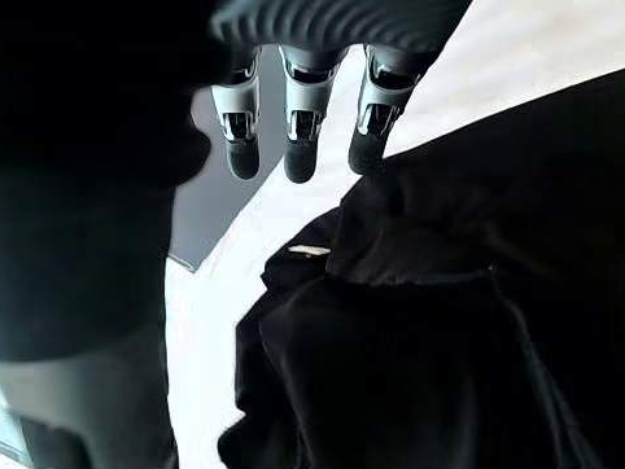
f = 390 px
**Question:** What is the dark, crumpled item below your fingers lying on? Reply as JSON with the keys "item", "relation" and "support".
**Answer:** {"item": "black cloth", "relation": "on", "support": "white surface"}

**Question:** Tell me which of the surface at (x=374, y=154) and the black cloth at (x=451, y=381) is more distant from the lens.
**Answer:** the surface at (x=374, y=154)

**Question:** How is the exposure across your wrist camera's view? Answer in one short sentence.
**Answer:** The contrast is harsh, with the pale surface very bright and the dark areas showing little detail.

**Question:** I'd like the distance from the camera to the surface at (x=554, y=113). Measure in cm. A rough figure will do. Don't use digits.
**Answer:** seventeen centimetres

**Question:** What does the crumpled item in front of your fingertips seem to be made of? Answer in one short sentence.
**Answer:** It seems to be made of soft black fabric.

**Question:** How far is the surface at (x=362, y=267) from me, looking through this camera, in cm? A rough figure will do. Don't use digits.
**Answer:** eighteen centimetres

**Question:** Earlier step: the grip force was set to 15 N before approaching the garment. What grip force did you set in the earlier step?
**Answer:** 15 N

